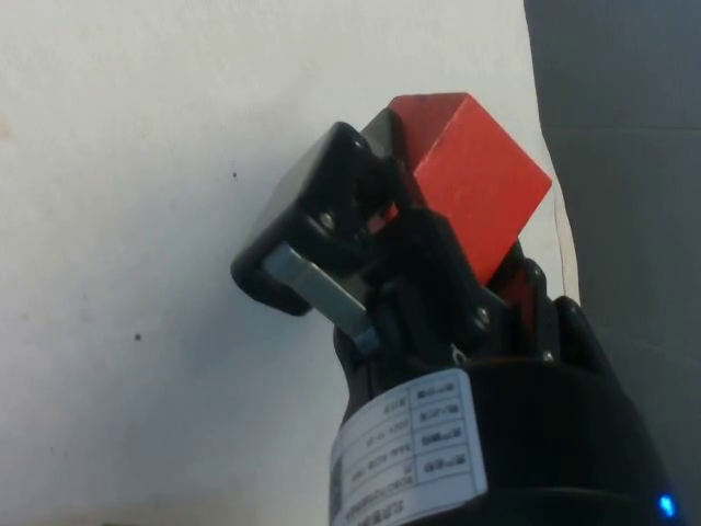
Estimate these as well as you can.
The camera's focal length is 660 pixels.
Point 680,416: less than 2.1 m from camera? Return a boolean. True
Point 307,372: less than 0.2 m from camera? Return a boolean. False
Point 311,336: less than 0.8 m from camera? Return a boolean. True
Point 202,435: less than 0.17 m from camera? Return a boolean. False
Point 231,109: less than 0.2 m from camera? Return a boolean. False
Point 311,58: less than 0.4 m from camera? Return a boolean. True
